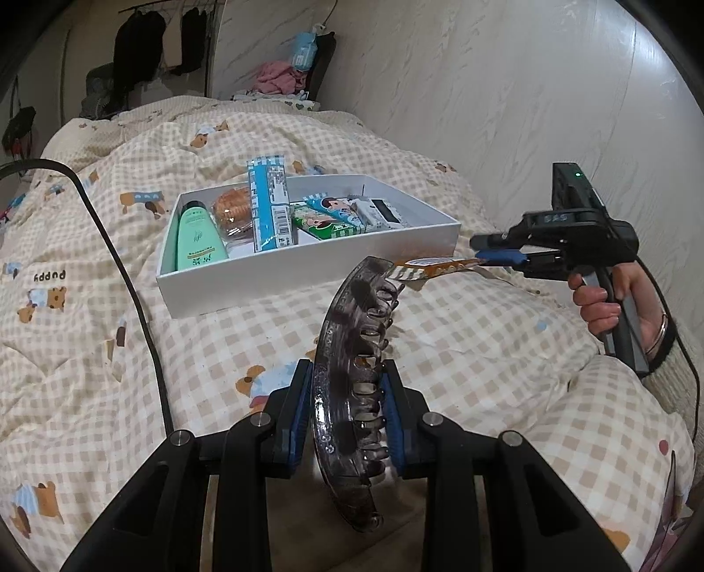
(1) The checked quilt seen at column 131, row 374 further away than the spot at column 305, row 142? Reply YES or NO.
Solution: NO
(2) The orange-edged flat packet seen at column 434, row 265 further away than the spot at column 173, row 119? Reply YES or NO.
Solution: NO
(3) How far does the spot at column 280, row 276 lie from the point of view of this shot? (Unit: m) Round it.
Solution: 0.18m.
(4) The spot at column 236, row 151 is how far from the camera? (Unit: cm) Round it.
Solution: 34cm.
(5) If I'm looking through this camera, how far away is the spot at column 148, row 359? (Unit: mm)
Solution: Close to 138mm.
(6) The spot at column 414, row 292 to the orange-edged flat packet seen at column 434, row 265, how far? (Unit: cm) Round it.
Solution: roughly 4cm
